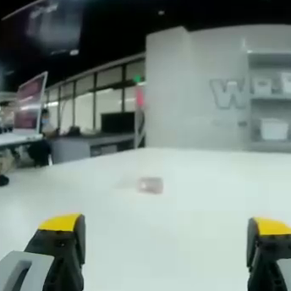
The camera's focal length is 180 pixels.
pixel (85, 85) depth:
4.487 m.
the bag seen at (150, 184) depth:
0.484 m.
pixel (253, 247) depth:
0.072 m.
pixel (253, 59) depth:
1.836 m.
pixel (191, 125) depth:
2.769 m.
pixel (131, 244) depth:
0.233 m.
